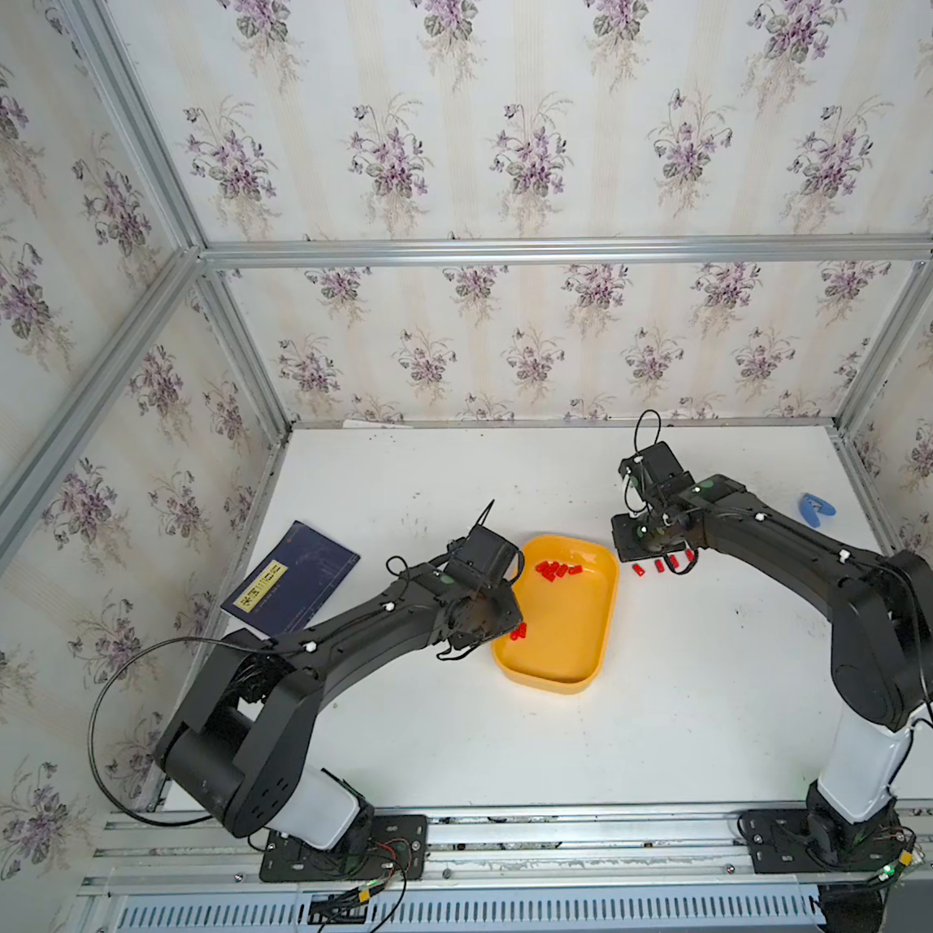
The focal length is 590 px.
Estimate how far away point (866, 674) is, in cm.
49.7
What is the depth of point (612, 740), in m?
0.836
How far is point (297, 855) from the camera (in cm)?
73.8
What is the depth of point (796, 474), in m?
1.155
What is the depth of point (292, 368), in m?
1.155
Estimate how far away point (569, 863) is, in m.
0.737
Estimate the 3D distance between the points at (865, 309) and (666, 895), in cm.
98.5
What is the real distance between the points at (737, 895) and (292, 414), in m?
1.124
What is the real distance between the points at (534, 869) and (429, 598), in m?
0.396
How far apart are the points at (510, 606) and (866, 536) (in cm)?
68.6
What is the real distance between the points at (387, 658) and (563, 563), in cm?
48.0
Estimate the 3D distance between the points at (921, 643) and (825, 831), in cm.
28.3
